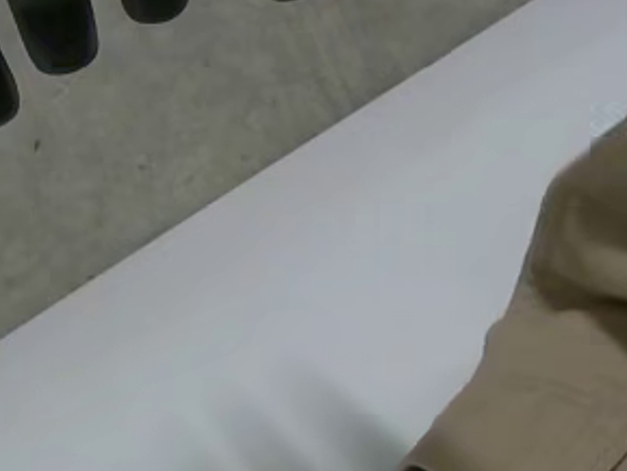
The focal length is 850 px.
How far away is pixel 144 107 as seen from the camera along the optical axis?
1.991ft

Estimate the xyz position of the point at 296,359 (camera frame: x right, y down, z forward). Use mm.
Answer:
(-8, 56, 382)

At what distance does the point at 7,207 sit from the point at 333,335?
11.88 inches

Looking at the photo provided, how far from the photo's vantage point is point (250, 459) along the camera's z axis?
12.95 inches

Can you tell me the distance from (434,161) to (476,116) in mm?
55

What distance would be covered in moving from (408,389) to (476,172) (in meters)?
0.180

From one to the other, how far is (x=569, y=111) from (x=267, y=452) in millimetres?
276

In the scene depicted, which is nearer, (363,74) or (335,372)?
(335,372)

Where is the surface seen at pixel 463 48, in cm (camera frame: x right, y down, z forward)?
(11.6, -14.3, 67.4)

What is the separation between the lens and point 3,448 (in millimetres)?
440

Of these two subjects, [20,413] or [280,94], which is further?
[280,94]

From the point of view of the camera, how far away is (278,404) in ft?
1.166

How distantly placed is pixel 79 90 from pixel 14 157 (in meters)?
0.063

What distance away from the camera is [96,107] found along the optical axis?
1.948 feet

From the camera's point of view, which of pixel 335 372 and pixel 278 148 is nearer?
pixel 335 372

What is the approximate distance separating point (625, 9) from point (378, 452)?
413 mm

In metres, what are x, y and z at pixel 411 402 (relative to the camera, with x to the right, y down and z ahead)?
(0.037, 0.063, 0.317)

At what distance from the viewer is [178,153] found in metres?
0.621

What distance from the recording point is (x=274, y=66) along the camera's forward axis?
0.636 metres

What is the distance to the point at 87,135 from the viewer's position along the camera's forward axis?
59.6cm

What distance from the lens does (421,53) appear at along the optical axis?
675 mm
